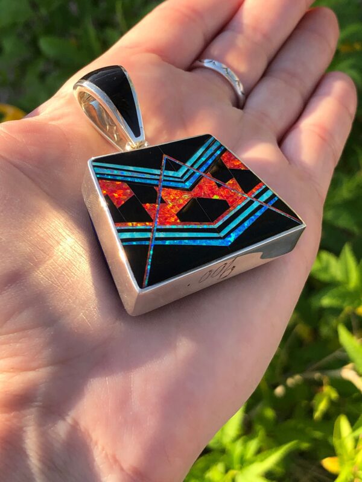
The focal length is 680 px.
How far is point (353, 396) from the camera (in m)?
0.170
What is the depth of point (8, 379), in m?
0.120
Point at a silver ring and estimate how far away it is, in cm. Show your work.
Position in the image: (224, 75)
Endpoints: (200, 58), (244, 94)
Size in pixels = √((244 − 200)² + (94 − 58)²) = 57 px
Physical size ≈ 1.6 cm
Distance = focal length × physical size ÷ size in pixels = 680 × 1.6 ÷ 57 = 19.1 cm
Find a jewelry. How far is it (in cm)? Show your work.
Position in the image: (174, 203)
Endpoints: (74, 85), (241, 272)
Size in pixels = √((241 − 74)² + (272 − 85)²) = 251 px
Physical size ≈ 5.1 cm
Distance = focal length × physical size ÷ size in pixels = 680 × 5.1 ÷ 251 = 13.8 cm
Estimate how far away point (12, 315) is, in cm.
12.4
